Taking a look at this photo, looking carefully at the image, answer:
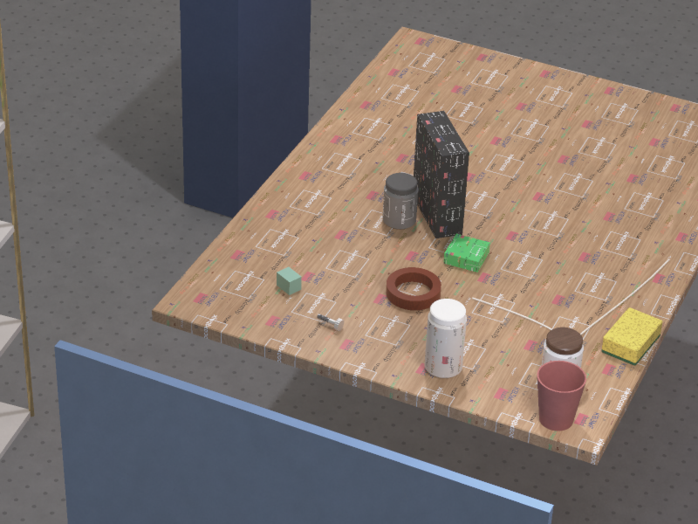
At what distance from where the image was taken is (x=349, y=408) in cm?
481.0

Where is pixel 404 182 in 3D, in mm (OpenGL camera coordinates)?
(115, 166, -4040)

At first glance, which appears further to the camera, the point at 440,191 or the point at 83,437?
the point at 440,191

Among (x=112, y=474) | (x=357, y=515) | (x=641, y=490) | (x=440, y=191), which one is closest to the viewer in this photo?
(x=357, y=515)

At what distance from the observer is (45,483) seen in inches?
179.66

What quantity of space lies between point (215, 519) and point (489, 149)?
46.42 inches

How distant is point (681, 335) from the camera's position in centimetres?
507.9

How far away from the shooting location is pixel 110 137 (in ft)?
18.80

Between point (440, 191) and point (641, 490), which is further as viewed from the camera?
point (641, 490)

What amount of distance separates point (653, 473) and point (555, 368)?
3.799 ft

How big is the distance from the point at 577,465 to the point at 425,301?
99.3 cm

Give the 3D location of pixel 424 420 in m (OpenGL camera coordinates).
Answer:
(0.185, -0.389, -4.783)

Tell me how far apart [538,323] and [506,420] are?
0.30m

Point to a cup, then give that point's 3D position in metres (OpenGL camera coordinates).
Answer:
[559,393], at (0.381, -0.238, -3.523)

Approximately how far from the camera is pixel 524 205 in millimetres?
4165

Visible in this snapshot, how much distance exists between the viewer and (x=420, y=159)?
13.398 feet

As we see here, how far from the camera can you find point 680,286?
3.96 m

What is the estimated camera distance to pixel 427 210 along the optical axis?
4088 millimetres
